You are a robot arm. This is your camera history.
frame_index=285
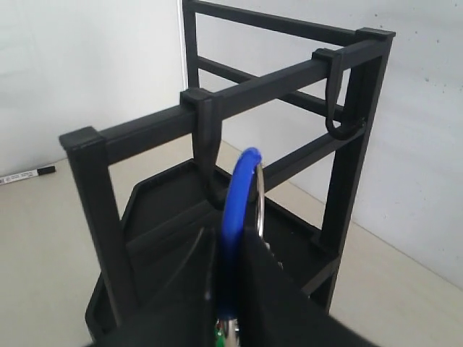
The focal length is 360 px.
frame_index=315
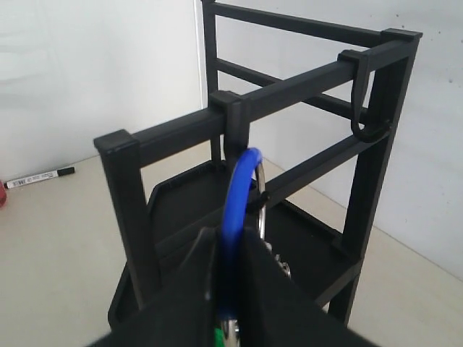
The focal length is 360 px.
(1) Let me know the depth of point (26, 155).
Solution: About 82.3 cm.
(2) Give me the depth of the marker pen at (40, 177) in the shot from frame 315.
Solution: About 82.3 cm.
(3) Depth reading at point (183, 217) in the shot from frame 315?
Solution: About 43.0 cm.
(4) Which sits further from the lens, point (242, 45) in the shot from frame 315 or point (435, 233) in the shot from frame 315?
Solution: Point (242, 45) in the shot from frame 315.
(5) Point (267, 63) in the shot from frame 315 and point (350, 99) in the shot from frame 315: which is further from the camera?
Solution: Point (267, 63) in the shot from frame 315.
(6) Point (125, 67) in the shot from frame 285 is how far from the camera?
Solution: About 89.3 cm.
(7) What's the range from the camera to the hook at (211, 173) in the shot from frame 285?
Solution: About 17.0 cm.
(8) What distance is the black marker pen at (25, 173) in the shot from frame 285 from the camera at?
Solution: About 81.5 cm.
